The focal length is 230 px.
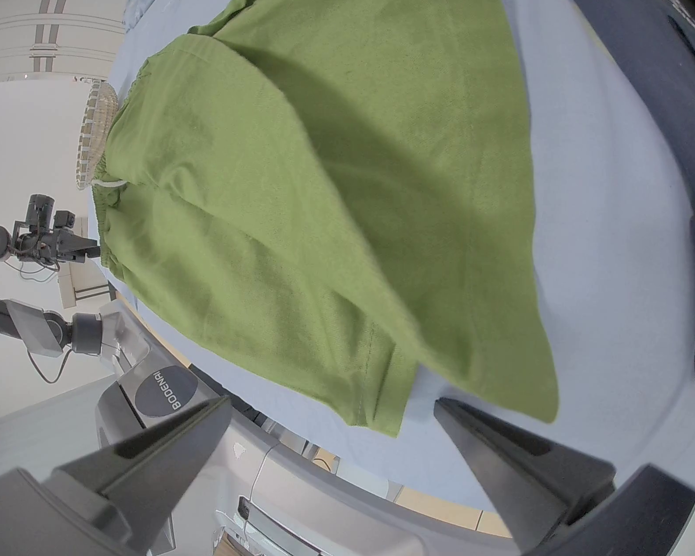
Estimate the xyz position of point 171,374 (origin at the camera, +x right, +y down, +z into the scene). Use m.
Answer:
(-0.200, 0.109, 0.200)

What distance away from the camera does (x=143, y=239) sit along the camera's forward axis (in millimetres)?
169

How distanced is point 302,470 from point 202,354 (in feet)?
0.42

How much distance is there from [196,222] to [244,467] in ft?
0.68

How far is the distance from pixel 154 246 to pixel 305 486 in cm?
24.7

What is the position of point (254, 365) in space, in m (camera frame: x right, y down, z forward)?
(-0.052, 0.049, 0.116)

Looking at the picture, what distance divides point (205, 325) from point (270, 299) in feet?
0.21

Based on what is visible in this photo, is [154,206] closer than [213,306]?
No

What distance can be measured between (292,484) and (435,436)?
0.452ft

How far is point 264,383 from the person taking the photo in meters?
0.13

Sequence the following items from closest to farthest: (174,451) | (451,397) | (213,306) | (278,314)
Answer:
(174,451) < (451,397) < (278,314) < (213,306)

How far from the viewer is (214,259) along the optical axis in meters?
0.13

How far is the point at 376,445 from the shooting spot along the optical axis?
100 mm

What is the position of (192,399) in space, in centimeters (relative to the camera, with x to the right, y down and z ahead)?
(-15.6, 12.3, 18.0)

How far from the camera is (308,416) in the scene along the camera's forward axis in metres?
0.12

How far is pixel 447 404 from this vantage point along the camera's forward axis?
0.08m

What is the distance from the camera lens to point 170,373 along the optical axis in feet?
0.66

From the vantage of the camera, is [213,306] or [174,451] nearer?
[174,451]

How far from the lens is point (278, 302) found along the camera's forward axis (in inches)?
4.37

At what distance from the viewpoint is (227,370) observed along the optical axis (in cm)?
14.9

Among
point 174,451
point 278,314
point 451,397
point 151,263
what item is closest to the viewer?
point 174,451

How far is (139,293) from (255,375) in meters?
0.16

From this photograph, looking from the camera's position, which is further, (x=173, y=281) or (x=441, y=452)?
(x=173, y=281)
